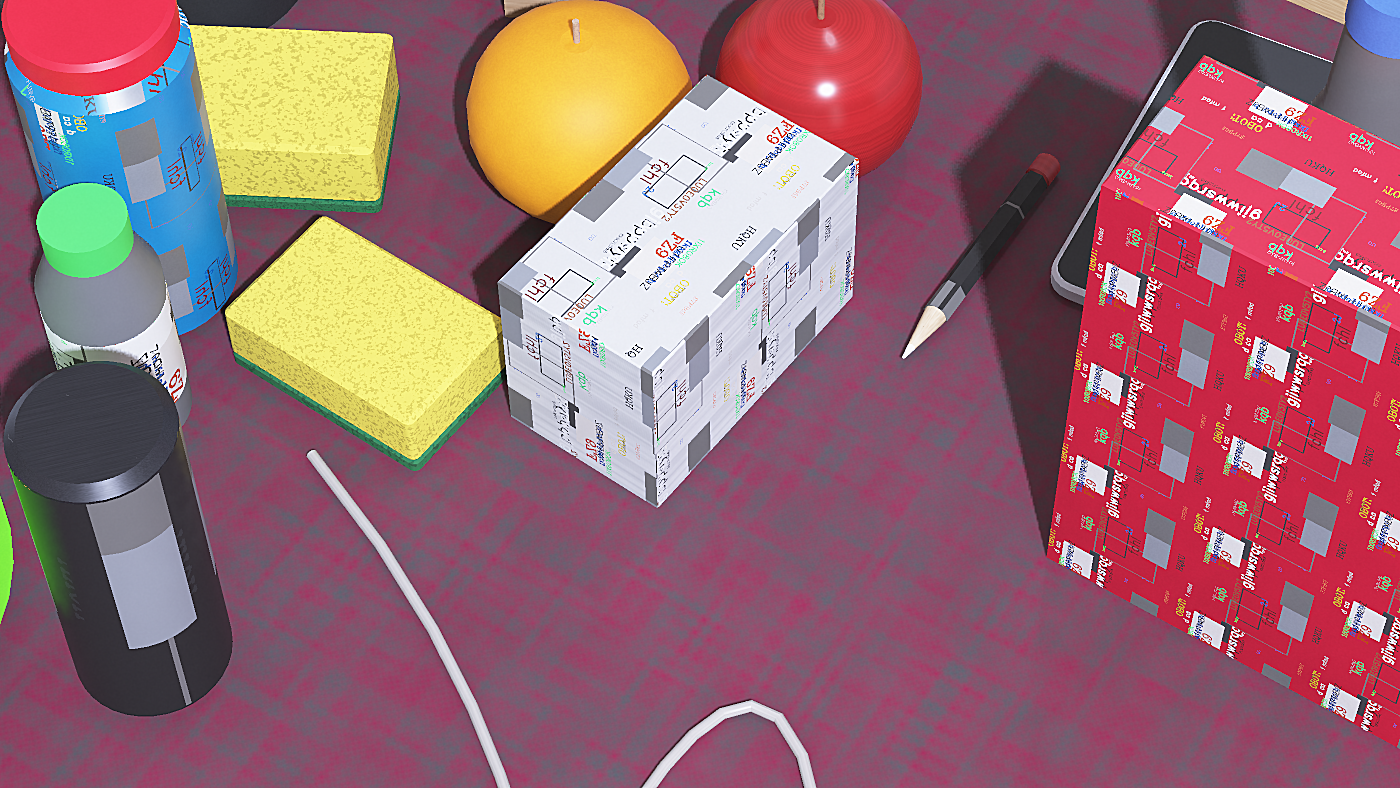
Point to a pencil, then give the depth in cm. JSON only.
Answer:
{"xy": [985, 248], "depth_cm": 113.5}

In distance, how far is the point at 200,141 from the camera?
1.063 m

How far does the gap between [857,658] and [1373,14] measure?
0.282m

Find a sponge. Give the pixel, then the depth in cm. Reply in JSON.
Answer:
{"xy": [368, 342], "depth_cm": 108.5}

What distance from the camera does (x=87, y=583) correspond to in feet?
3.158

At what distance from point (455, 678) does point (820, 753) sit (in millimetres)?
125

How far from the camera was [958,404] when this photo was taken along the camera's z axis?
3.625 feet

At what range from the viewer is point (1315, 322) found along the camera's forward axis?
892 mm

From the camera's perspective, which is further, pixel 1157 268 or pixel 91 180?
pixel 91 180

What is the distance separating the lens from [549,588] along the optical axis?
41.75 inches

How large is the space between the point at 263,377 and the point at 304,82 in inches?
4.60

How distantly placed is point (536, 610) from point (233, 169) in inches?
8.44

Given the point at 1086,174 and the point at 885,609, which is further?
the point at 1086,174

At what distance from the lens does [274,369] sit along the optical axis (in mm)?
1101

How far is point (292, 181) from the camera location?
3.763 feet

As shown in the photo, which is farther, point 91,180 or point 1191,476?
point 91,180

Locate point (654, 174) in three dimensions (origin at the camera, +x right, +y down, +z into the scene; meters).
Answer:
(-0.016, -0.076, 1.067)

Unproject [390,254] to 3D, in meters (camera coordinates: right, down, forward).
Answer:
(-0.111, -0.050, 1.110)

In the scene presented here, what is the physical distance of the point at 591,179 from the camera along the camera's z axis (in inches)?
43.52
